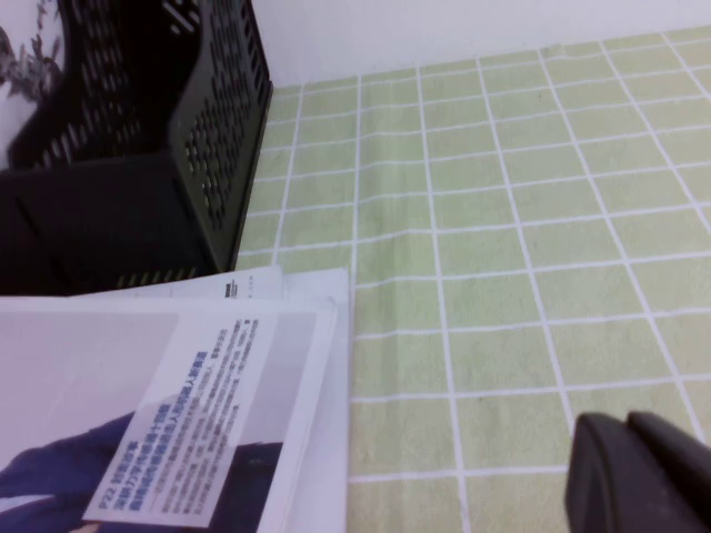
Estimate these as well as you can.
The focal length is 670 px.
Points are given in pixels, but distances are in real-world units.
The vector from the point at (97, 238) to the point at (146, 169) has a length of 53 millimeters.
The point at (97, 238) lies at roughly 335 millimeters from the camera.
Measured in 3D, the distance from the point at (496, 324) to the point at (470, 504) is 95 millimeters.
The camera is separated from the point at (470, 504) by 260 millimeters.
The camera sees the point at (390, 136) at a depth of 466 millimeters.
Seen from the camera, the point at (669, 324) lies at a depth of 310 millimeters.
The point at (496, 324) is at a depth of 324 millimeters.
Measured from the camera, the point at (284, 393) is 270 millimeters away.
